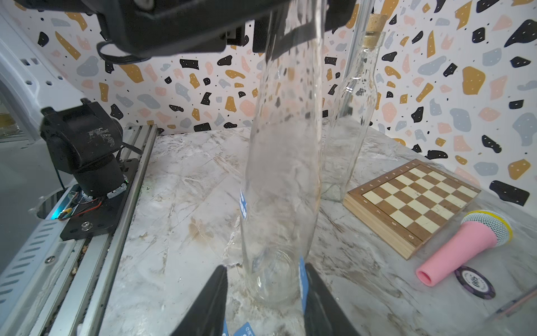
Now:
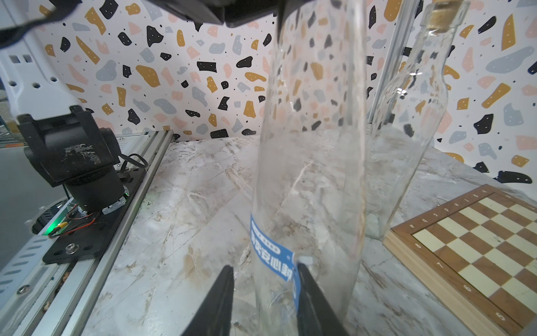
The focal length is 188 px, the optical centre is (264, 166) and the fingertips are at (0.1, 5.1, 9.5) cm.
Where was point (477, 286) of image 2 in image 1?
[400, 221]
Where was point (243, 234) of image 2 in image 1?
[236, 206]
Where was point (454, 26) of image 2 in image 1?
[377, 47]
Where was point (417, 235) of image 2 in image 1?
[365, 195]
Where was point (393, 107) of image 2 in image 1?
[349, 102]
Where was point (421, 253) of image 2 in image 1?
[367, 206]
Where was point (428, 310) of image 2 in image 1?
[371, 242]
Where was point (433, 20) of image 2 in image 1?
[365, 42]
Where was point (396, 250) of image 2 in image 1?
[351, 206]
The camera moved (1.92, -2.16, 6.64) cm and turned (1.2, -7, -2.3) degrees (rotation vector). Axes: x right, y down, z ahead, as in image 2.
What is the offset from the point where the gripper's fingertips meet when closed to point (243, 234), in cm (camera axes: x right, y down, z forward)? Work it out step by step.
Same point in image 1: (236, 206)
Lens distortion: small
With the camera's turn undone = (236, 206) rotated by (-1.2, 7, 2.3) degrees = (257, 209)
Disparity in y = 209 - 234 = -25 px
Pixels from centre = 209 - 166 = 43 px
Depth = (focal length · move down - pixels from centre · move ahead) / disparity = (188 · (-2.16) - 43 · 6.64) / (-25) = (-406.08 - 285.52) / (-25) = -691.6 / (-25) = 27.7 cm
Right of the camera ≈ -3.1 cm
Down from the camera ≈ 9.2 cm
From the fingertips = (right, down, depth) - fingertips = (-3.1, 9.2, 27.7) - (0.1, 5.1, 9.5) = (-3.2, 4.1, 18.2) cm
Between the fingers? no
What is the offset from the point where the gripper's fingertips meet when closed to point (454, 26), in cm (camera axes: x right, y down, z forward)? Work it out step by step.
Same point in image 1: (377, 47)
Lens distortion: small
With the camera's turn undone = (377, 47) rotated by (-1.2, 7, 2.3) degrees = (414, 48)
Disparity in x = 414 - 454 = -40 px
Pixels from centre = 414 - 264 = 150 px
Depth = (focal length · move right - pixels from centre · move ahead) / disparity = (188 · 1.92 - 150 · 6.64) / (-40) = (360.96 - 996) / (-40) = -635.04 / (-40) = 15.9 cm
Right of the camera ≈ 16.1 cm
Down from the camera ≈ -11.1 cm
From the fingertips = (right, down, depth) - fingertips = (16.1, -11.1, 15.9) - (0.1, 5.1, 9.5) = (16.0, -16.2, 6.4) cm
Between the fingers? no
